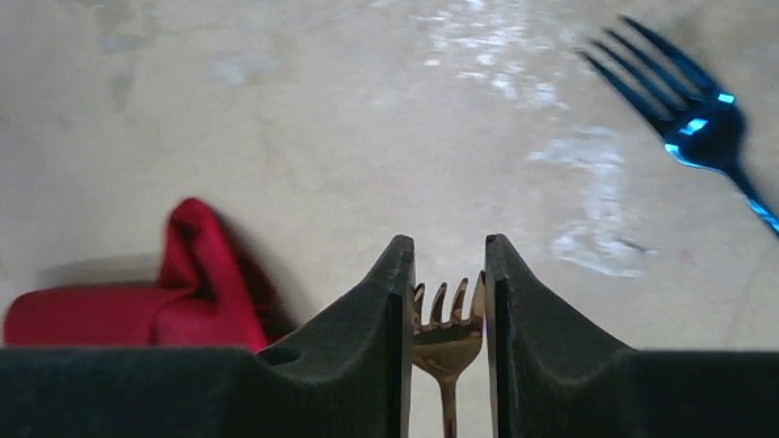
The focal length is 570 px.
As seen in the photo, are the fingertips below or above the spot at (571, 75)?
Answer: Below
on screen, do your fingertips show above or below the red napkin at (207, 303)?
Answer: Above
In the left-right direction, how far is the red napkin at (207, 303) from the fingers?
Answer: Left by 0.126 m
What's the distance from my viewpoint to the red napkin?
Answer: 0.292 m
